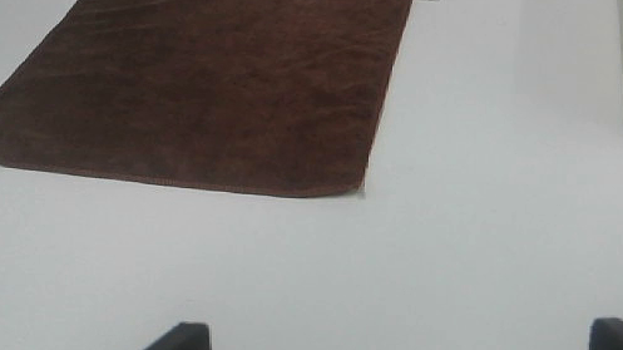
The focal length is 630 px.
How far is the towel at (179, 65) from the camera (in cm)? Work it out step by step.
Physical size ≈ 31.4 cm
Opposite edges: (24, 61), (391, 72)
Size in pixels = √((391 − 24)² + (72 − 61)²) = 367 px
Distance = focal length × physical size ÷ size in pixels = 630 × 31.4 ÷ 367 = 53.9 cm
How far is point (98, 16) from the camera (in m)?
0.576
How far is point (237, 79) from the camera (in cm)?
52.0
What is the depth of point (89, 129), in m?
0.491
